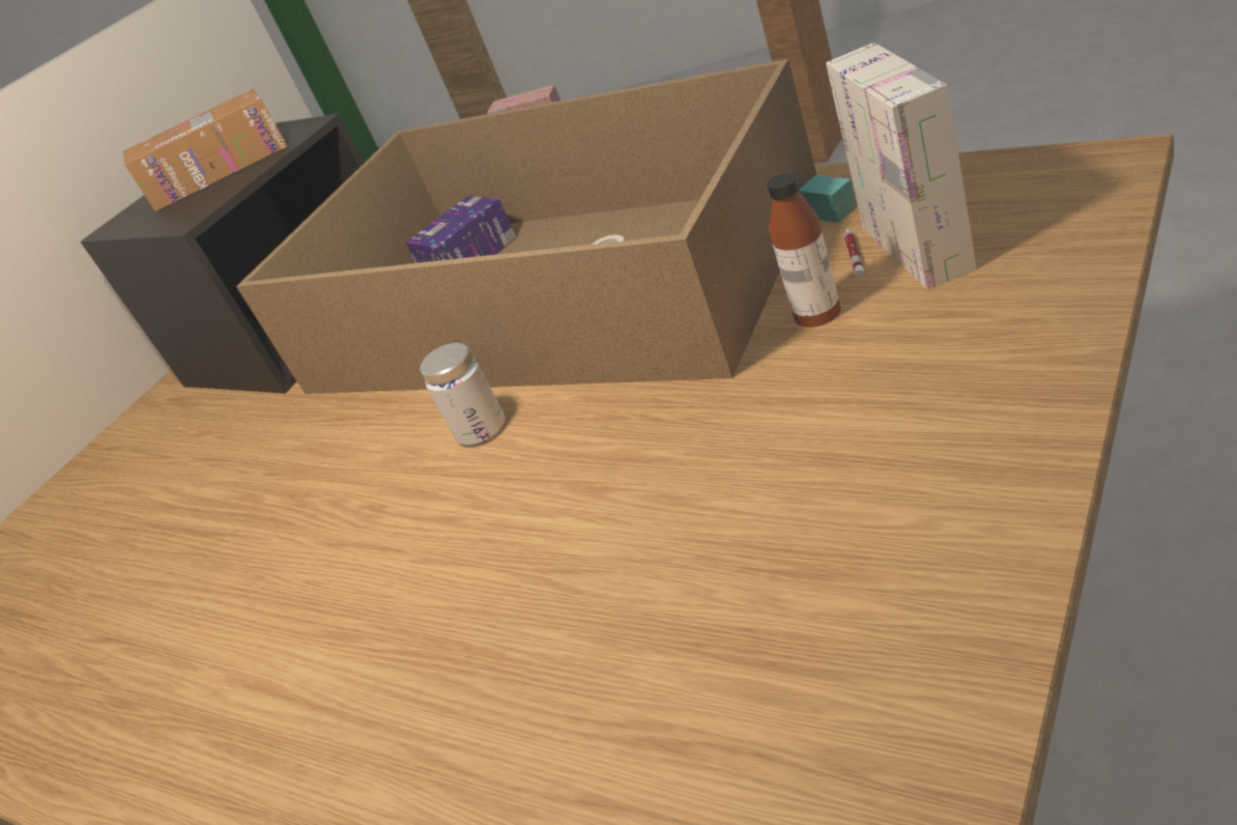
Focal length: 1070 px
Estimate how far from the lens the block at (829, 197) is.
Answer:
1.26 meters
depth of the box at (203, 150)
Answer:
1.38 meters
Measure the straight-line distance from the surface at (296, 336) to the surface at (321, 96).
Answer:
2.75 meters
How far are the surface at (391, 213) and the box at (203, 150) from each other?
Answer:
0.27 meters
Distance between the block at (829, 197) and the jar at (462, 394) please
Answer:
0.50 meters
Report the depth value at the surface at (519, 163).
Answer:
1.51 meters
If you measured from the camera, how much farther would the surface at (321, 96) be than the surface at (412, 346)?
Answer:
2.53 meters
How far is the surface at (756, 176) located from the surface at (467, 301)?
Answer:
0.35 meters
